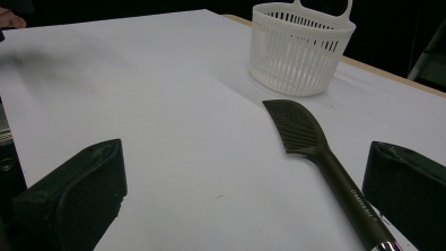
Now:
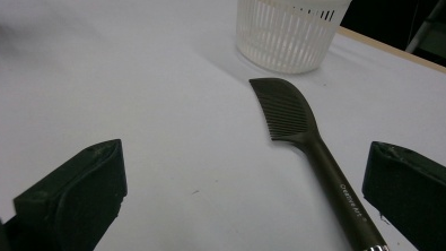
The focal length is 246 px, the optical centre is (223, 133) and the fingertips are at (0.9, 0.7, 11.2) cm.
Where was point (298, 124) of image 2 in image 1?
[310, 139]
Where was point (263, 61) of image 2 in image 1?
[275, 85]
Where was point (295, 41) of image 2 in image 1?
[303, 68]
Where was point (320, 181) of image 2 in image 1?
[331, 188]
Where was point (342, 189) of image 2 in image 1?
[353, 193]
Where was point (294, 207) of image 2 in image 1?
[309, 210]
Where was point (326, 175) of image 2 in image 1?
[337, 182]
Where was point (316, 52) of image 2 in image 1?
[323, 78]
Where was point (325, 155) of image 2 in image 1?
[335, 165]
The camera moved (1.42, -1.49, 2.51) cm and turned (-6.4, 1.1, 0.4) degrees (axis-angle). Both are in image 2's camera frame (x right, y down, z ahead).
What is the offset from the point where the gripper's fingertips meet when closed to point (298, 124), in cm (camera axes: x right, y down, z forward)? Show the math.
Same point in image 1: (310, 139)
Lens distortion: small
Corrected for the turn = (310, 139) rotated by (6.4, -1.1, -0.4) degrees = (305, 111)
Shift in y = 111 - 124 = -13 px
Pixels from centre = 111 - 133 = -22 px
Depth = (focal length * move down - pixels from centre * move ahead) / shift = (246 * (-1.49) - (-22) * 2.51) / (-13) = (-366.54 - (-55.22)) / (-13) = -311.32 / (-13) = 23.9 cm
Right of the camera = (x - centre x) * depth / focal length = (298 - 223) * 23.9 / 246 = 7.3 cm
Down from the camera = (y - centre y) * depth / focal length = (124 - 133) * 23.9 / 246 = -0.9 cm
Offset = (right, down, depth) - fingertips = (7.3, -0.9, 23.9) - (0.9, 0.7, 11.2) = (6.4, -1.6, 12.7) cm
Between the fingers? no
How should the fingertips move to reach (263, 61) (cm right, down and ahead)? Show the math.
Same point in image 1: (275, 85)
Lens distortion: small
Corrected for the turn = (275, 85) rotated by (6.4, -1.1, -0.4) degrees = (271, 56)
Shift in x = 271 - 263 = 8 px, too small to triangulate
Depth ~ 30.8 cm
Right of the camera = (x - centre x) * depth / focal length = (263 - 223) * 30.8 / 246 = 5.0 cm
Down from the camera = (y - centre y) * depth / focal length = (61 - 133) * 30.8 / 246 = -9.0 cm
Offset = (right, down, depth) - fingertips = (5.0, -9.0, 30.8) - (0.9, 0.7, 11.2) = (4.1, -9.7, 19.6) cm
Between the fingers? no
